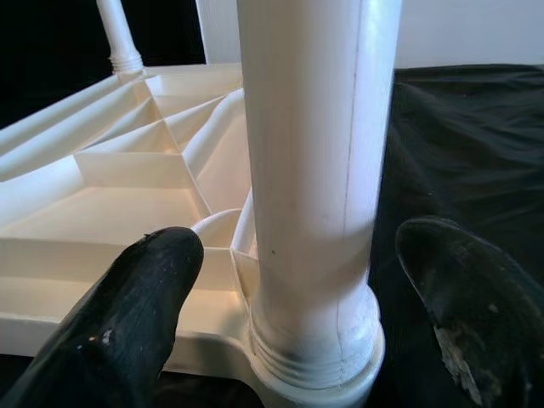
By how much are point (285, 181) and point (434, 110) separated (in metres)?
0.34

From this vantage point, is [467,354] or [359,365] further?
[359,365]

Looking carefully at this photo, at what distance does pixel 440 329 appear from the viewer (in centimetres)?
7.7

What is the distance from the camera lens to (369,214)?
0.08 meters

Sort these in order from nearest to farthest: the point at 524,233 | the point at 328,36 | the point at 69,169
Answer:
the point at 328,36 → the point at 524,233 → the point at 69,169

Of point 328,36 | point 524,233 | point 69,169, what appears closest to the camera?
point 328,36

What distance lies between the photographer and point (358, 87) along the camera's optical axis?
0.220ft

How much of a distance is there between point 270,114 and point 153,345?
2.05 inches

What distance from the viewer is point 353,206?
0.254ft

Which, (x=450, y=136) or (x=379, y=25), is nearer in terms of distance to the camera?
(x=379, y=25)

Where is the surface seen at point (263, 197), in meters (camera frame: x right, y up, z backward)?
(-0.002, 0.000, -0.080)

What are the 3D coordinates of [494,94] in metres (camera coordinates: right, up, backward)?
(0.260, 0.122, -0.396)

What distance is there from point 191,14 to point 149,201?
0.54 metres

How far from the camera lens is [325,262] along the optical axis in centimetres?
8.3

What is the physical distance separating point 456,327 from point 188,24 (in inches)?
28.44

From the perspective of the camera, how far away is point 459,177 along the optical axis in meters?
0.25

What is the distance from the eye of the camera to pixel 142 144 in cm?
31.3

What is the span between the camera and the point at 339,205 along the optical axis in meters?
0.08

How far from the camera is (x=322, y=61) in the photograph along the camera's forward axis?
6.2cm

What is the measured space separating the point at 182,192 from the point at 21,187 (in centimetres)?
12.0

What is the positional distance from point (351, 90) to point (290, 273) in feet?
0.15

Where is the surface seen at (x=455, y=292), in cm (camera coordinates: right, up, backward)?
(3.9, -2.0, -7.2)

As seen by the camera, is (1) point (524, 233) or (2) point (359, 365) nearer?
(2) point (359, 365)
